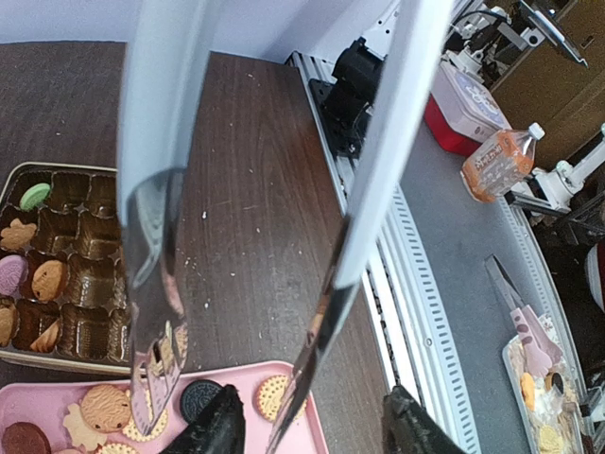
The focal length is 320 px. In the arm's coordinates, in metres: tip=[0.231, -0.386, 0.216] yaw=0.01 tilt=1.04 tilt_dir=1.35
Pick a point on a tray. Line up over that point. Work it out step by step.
Tray: at (77, 219)
Going straight down, the gripper lands at: (231, 410)
Error right in the image ≈ -0.172 m
Error up in the image ≈ 0.136 m
Image right, in the arm's axes = (cos(yaw), sin(yaw)) = (cos(0.01), sin(0.01)) = (1.000, 0.010)
Image up, in the arm's axes = (-sin(yaw), cos(yaw)) = (-0.010, 1.000)
Move = error right · image right + error up · image up = -0.172 · (1.000, 0.010) + 0.136 · (-0.010, 1.000) = (-0.173, 0.134) m
New position = tip + move = (0.231, -0.386) + (-0.173, 0.134) = (0.058, -0.252) m
Distance to move = √((-0.173)² + 0.134²) = 0.219 m
Lined up before moving (within 0.02 m)? 0.219 ≥ 0.02, so no
